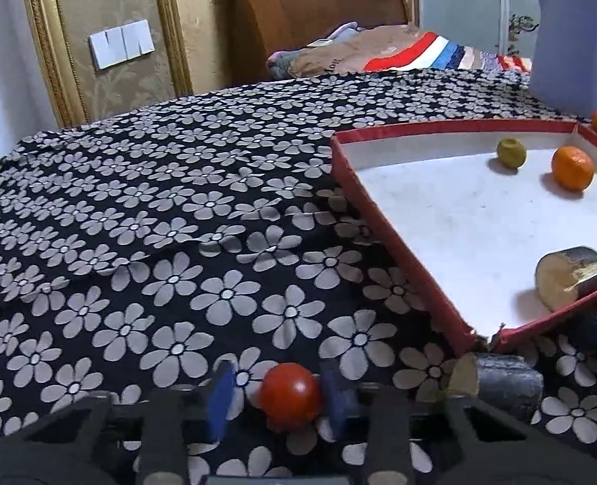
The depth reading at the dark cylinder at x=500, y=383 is 12.4 centimeters.
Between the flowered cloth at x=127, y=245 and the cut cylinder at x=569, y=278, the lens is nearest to the cut cylinder.
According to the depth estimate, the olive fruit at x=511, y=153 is 29.7 centimeters from the camera.
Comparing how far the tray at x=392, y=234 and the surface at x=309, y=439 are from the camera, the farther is the tray at x=392, y=234.
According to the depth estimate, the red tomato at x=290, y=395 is 13.0 centimeters from the camera.
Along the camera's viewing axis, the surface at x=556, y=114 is 48.5 centimeters out.
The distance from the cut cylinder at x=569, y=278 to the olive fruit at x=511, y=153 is 16.7 centimeters.
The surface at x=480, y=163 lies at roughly 31.5 centimeters from the camera.
